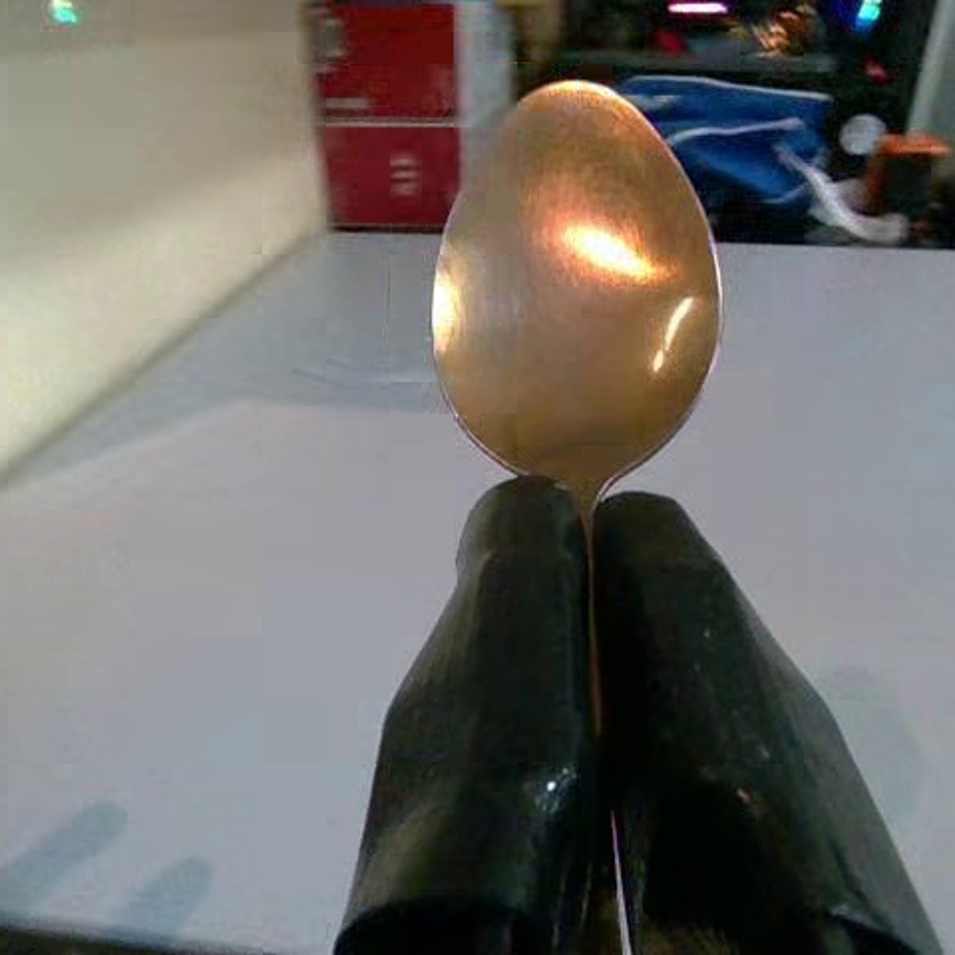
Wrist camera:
[request] How wide is the metal spoon, for grasping purposes in cm? Round it. Don't use digits.
[reply] four centimetres
